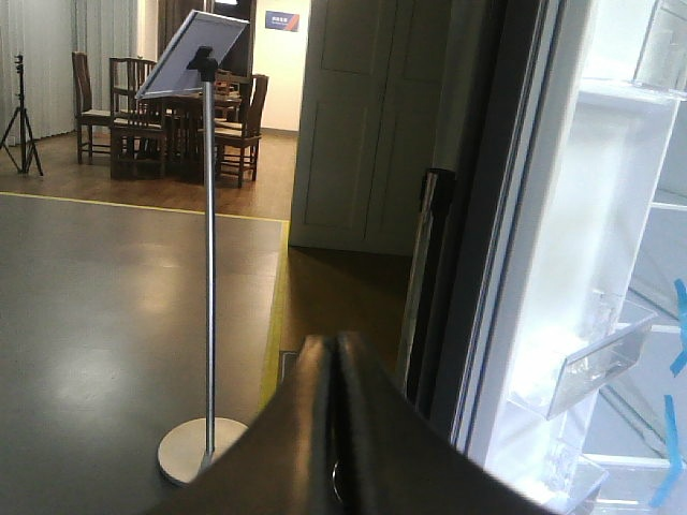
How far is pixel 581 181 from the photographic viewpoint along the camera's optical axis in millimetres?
677

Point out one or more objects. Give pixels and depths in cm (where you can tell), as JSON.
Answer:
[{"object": "white double door", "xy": [365, 119], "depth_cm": 329.4}, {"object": "tripod", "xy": [19, 119]}]

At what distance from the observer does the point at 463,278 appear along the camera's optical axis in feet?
2.070

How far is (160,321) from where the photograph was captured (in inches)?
94.15

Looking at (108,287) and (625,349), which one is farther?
(108,287)

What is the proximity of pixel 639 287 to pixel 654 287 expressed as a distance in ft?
0.065

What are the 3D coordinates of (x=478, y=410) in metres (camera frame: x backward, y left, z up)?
(-0.649, -0.179, -0.215)

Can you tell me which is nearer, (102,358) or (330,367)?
(330,367)

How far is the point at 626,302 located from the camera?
81.2 cm

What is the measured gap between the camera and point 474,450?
0.661 meters

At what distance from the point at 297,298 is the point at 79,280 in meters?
1.133

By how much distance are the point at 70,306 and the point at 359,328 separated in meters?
1.335

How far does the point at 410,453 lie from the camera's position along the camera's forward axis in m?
0.072

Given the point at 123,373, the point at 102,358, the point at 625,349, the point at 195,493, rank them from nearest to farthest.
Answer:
the point at 195,493 < the point at 625,349 < the point at 123,373 < the point at 102,358

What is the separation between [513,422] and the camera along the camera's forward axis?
70.9 centimetres

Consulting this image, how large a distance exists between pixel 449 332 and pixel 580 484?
0.443m

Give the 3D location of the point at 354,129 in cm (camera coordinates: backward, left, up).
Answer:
(-331.0, -14.6, 65.5)

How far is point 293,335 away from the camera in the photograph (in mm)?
2250
